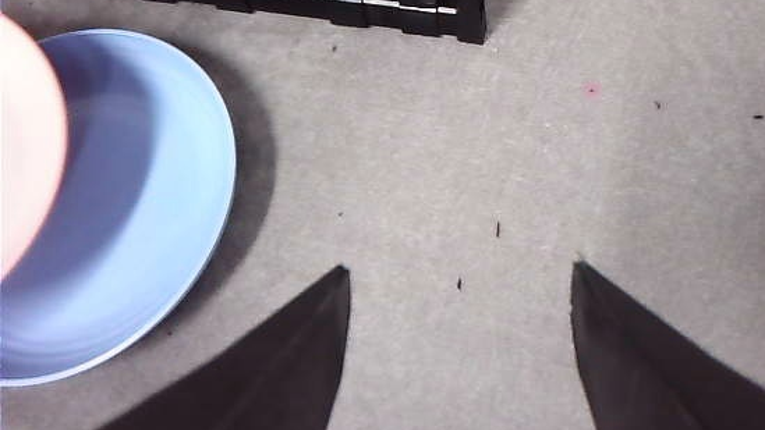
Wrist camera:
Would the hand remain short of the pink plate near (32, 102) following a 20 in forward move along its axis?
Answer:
no
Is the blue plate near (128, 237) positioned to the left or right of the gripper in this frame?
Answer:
I'd say left.
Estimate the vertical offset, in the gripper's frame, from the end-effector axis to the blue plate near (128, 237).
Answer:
Move 104 mm down.
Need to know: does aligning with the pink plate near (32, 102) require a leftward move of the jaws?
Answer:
yes
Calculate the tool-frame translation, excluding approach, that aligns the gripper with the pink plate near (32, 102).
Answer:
Go 228 mm left and 34 mm down.
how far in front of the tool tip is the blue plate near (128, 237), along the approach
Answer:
195 mm more.
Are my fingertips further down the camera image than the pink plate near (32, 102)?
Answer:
Yes.
